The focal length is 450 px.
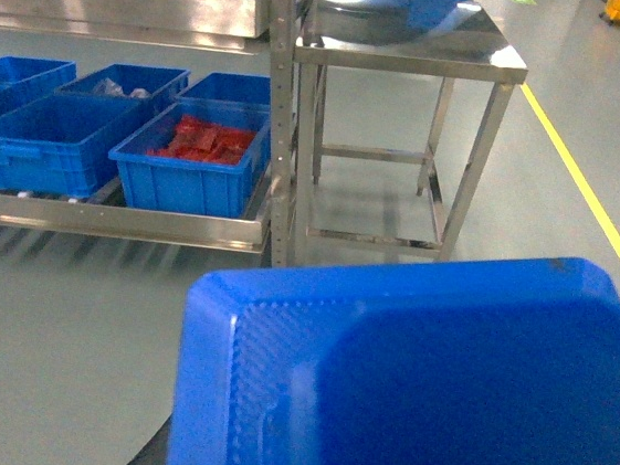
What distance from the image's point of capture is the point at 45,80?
5.961 ft

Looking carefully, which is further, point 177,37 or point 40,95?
point 40,95

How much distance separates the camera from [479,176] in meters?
1.239

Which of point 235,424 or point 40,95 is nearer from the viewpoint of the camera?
point 235,424

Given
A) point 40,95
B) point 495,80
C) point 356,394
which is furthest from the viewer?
point 40,95

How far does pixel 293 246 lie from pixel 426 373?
148.4cm

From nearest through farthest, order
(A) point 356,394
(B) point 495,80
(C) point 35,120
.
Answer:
1. (A) point 356,394
2. (B) point 495,80
3. (C) point 35,120

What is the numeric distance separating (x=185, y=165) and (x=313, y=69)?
40.0 cm

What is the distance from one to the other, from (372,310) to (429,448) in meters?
0.023

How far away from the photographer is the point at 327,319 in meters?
0.076

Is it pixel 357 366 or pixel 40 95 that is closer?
pixel 357 366

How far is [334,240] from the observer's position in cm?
145.8

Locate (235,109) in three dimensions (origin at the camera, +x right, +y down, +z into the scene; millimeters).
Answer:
(-254, -423, 1557)

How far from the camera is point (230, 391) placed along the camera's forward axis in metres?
0.071

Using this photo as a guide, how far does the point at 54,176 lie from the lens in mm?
1266

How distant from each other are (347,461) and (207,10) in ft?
3.133

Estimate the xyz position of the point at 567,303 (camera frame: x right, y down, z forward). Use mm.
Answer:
(47, 13, 79)

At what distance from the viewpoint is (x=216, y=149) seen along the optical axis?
56.68 inches

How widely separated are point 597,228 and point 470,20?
1.143 meters

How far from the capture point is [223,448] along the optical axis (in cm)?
6.6

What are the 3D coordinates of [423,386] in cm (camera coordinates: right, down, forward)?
(1.7, 2.3, 6.6)

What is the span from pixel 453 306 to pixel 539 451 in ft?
0.081

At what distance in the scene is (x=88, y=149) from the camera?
4.090ft
